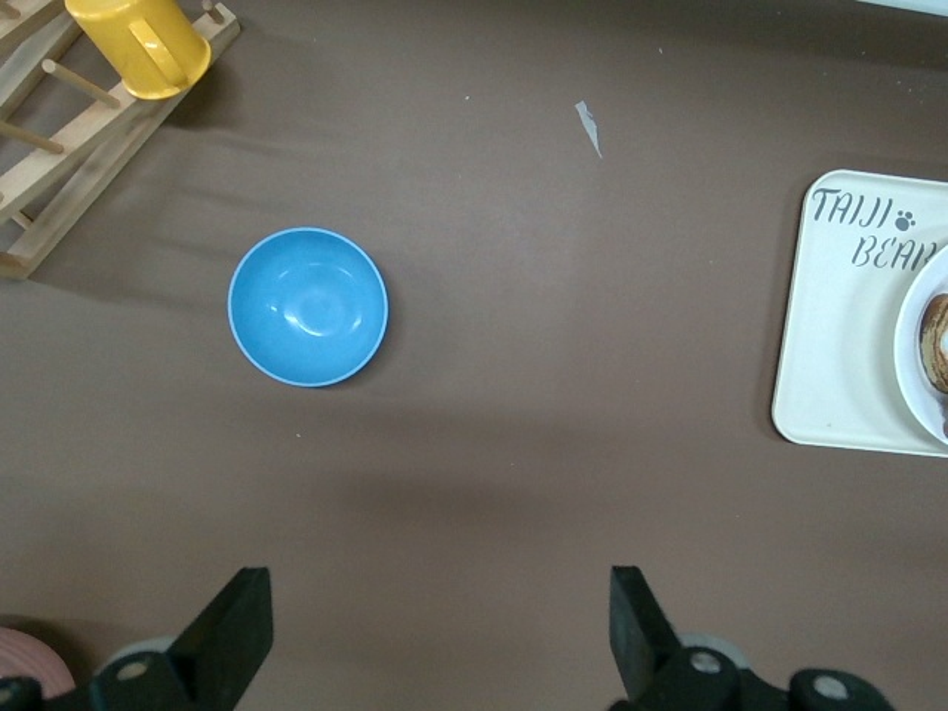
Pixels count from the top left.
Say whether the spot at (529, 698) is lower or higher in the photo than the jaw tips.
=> Lower
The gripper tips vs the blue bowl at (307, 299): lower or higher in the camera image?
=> Lower
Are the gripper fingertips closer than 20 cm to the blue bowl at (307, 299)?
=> No
